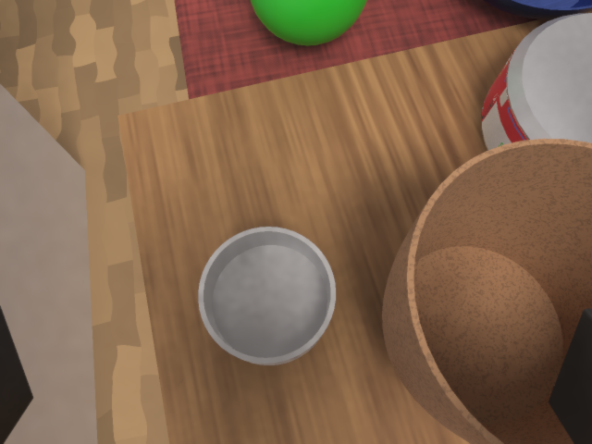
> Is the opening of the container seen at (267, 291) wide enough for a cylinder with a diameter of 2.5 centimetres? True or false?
true
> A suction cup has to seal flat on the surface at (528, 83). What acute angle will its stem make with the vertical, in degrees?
0
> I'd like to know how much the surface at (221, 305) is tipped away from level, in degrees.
0
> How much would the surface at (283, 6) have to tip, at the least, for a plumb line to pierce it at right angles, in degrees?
76
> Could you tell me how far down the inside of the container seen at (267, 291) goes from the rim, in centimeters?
1.7
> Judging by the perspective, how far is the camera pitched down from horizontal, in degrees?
70
